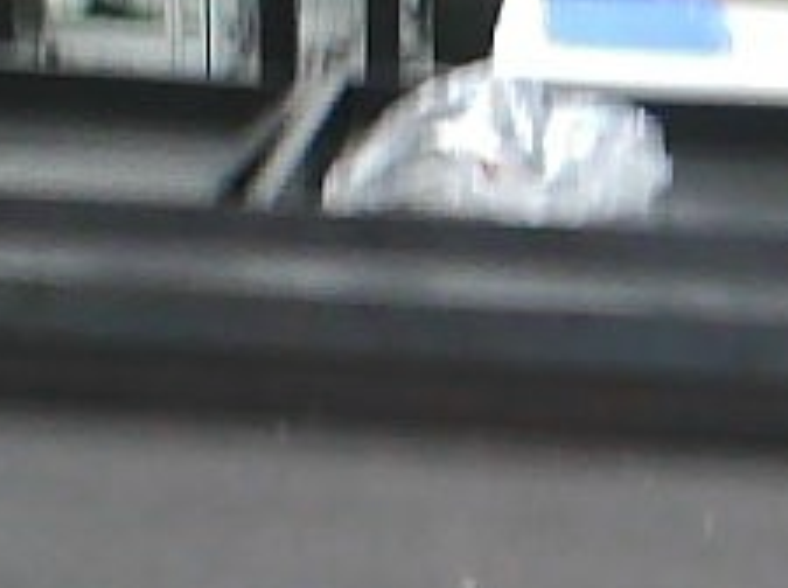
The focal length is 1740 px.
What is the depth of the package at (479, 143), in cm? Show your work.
Real size ≈ 28.5 cm
Edges: (366, 135), (667, 157)
Apparent size = √((667 - 366)² + (157 - 135)²) = 302 px
Depth = focal length × real size / apparent size = 1740 × 28.5 / 302 = 164.2 cm
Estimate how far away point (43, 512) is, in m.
0.813
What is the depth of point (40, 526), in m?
0.802
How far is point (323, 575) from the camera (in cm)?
77.1
